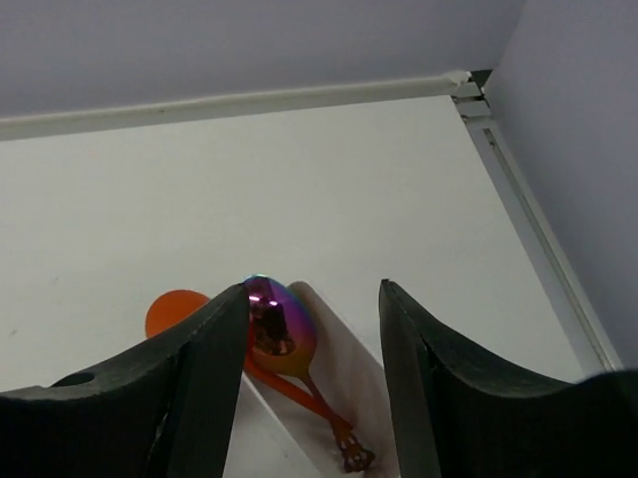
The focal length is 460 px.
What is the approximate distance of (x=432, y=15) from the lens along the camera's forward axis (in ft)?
1.403

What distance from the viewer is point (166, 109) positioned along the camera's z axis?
438 millimetres

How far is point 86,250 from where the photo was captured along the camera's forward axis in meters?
0.356

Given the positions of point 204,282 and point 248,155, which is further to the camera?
point 248,155

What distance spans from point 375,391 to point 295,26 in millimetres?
335

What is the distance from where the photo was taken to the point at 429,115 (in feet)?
1.508

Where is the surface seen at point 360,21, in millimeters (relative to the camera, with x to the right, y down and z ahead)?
(39, -203, 417)

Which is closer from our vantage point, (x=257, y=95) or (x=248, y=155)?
(x=248, y=155)

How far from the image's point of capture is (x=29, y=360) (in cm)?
31.2

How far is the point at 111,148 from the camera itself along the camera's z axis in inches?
15.99

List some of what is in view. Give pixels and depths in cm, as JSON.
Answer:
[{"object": "spoon", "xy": [280, 326], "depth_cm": 20.4}]

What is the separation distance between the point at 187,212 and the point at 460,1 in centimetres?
32.0

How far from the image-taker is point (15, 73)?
1.274 feet

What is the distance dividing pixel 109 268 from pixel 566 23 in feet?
1.422

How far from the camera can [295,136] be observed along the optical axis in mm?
430

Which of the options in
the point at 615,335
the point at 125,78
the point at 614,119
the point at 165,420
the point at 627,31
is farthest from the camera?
the point at 125,78

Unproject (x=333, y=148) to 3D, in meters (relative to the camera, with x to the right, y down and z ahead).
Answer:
(0.014, -0.085, 0.427)

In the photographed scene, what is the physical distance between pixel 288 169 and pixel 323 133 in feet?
0.181
